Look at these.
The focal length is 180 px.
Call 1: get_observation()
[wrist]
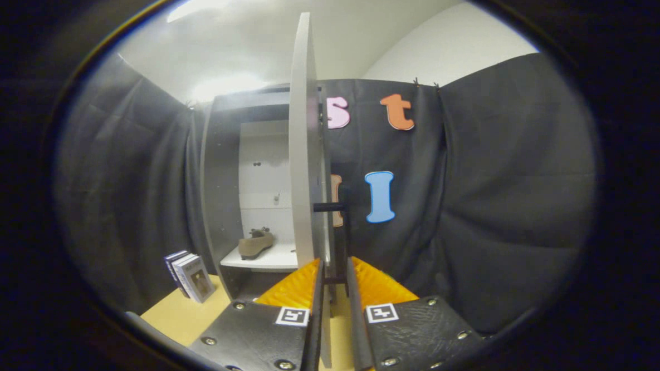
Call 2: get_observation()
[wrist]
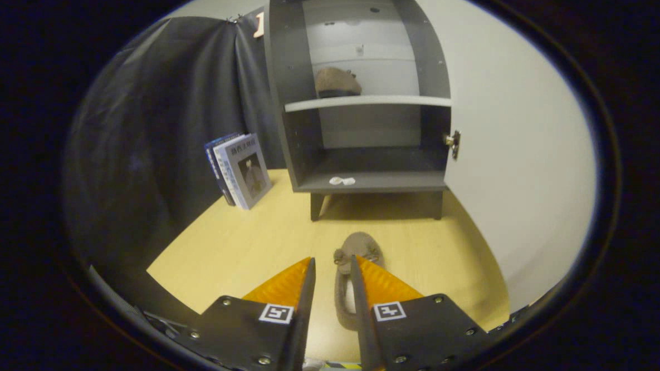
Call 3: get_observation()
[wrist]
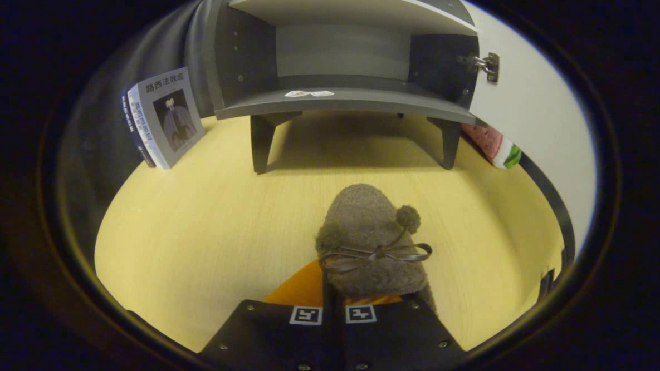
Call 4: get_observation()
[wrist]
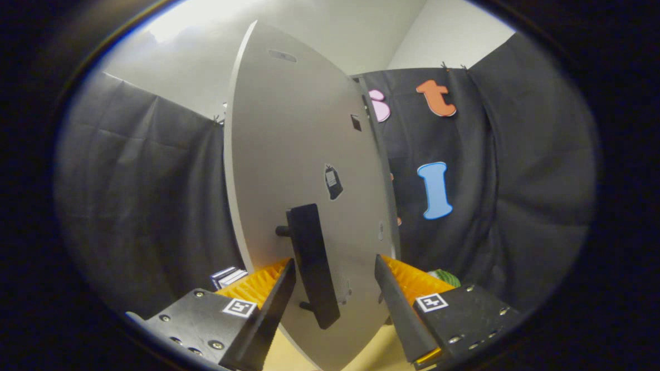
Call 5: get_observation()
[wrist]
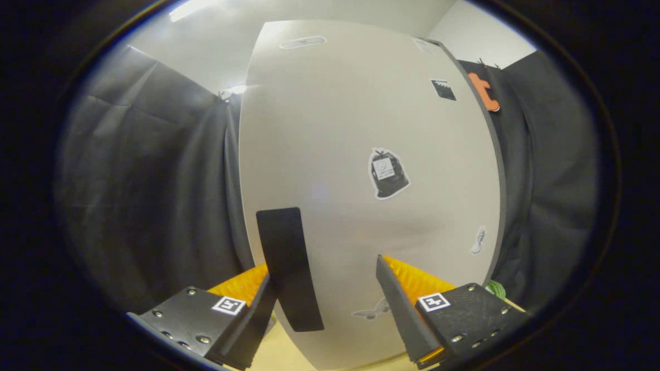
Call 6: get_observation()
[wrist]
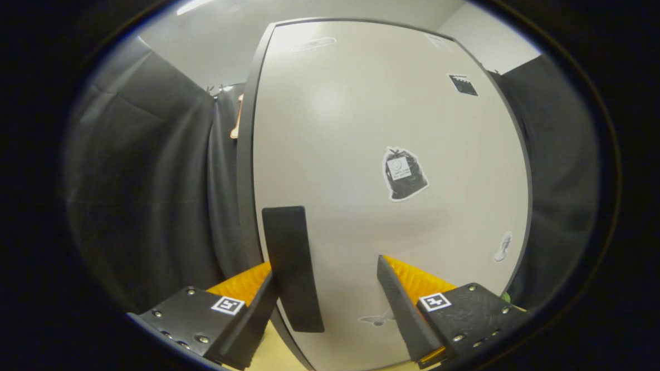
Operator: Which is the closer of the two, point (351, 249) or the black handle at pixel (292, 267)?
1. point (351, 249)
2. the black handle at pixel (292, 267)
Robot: 2.
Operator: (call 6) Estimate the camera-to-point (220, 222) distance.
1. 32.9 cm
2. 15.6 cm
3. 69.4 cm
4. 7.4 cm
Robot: 3.
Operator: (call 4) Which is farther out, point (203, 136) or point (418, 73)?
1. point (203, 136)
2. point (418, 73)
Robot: 1.
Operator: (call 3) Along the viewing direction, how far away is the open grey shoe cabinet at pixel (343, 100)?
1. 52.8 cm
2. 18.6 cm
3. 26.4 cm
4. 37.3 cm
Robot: 2.
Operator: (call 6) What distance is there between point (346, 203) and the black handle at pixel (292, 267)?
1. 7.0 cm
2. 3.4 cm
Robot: 1.
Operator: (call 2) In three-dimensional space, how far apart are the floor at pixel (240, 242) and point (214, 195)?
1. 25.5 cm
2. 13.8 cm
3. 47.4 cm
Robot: 3.
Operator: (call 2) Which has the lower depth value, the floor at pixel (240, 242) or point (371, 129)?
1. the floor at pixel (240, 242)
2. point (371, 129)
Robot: 1.
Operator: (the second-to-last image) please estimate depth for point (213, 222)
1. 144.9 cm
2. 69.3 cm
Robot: 2.
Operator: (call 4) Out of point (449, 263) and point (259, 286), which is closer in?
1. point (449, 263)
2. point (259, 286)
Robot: 2.
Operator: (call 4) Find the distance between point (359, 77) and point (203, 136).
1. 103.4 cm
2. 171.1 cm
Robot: 1.
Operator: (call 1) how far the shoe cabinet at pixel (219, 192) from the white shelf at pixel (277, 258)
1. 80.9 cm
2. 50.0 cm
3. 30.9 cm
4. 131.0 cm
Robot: 3.
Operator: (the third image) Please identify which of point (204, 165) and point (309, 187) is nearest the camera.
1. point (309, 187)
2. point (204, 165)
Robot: 1.
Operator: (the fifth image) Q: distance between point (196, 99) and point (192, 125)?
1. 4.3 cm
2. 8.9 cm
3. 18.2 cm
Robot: 3.
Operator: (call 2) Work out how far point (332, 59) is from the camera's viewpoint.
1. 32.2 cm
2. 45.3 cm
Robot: 2.
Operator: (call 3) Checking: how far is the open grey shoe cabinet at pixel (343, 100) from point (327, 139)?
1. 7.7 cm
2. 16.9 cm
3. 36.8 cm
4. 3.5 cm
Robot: 2.
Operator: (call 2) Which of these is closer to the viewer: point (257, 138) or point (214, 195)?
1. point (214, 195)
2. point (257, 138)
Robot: 2.
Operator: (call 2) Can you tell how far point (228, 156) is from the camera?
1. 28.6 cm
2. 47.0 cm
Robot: 2.
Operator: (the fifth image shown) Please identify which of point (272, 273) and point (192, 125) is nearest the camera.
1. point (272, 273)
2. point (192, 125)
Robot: 1.
